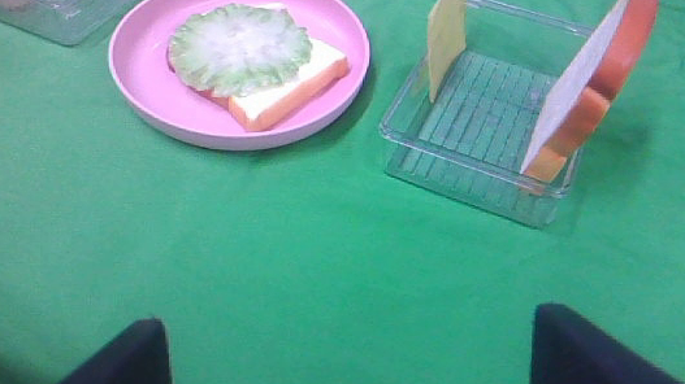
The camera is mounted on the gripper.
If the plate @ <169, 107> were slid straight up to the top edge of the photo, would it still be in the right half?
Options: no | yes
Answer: no
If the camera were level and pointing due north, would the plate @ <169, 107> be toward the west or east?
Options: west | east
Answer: west
